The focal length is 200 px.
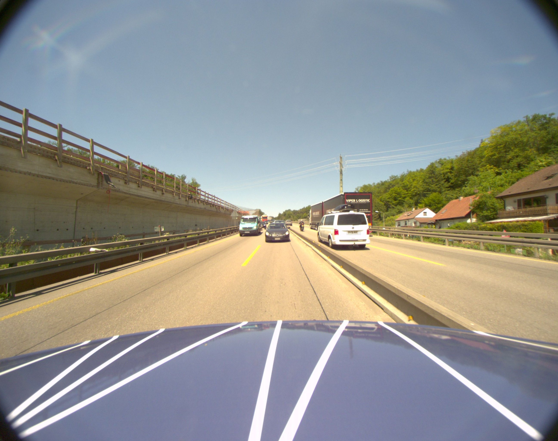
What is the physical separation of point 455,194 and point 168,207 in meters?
76.6

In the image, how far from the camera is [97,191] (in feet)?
32.3

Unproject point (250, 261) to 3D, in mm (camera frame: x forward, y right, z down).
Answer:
(8215, -1247, 1641)

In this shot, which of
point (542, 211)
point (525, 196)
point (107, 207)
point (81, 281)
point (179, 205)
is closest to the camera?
point (81, 281)

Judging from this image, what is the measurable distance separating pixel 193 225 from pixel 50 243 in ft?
49.5

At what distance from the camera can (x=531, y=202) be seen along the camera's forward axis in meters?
24.2

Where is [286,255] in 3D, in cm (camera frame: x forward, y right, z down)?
(946, 30, 160)

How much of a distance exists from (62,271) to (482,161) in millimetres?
93005

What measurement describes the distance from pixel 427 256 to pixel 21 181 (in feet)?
52.9

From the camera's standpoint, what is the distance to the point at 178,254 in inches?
424

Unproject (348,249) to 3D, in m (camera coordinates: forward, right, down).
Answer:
(8.12, 2.83, 1.11)

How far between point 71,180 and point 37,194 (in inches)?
46.1

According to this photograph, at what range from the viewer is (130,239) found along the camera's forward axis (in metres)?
11.4

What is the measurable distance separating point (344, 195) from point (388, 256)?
951 cm

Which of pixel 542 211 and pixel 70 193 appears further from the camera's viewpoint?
pixel 542 211

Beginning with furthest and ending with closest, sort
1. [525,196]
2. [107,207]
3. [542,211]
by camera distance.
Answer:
[525,196], [542,211], [107,207]

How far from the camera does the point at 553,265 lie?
6695 millimetres

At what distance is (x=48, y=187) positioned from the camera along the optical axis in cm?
795

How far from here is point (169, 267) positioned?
7541 millimetres

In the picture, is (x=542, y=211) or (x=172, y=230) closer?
(x=172, y=230)

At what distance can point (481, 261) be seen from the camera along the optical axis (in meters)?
7.46

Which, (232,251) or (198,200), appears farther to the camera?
(198,200)

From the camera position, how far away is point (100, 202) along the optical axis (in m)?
10.8
